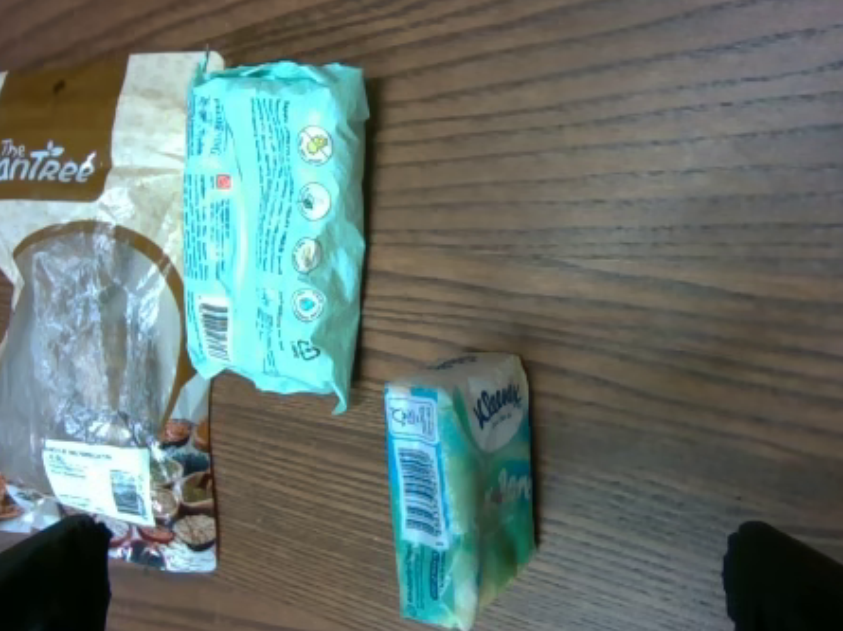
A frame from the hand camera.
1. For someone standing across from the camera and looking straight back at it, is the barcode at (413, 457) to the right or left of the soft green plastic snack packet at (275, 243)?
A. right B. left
B
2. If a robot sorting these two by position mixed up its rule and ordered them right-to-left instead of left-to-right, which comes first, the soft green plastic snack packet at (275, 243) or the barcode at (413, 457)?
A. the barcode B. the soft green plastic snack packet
A
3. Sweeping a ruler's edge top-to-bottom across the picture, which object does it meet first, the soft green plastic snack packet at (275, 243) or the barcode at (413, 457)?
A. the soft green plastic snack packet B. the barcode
A
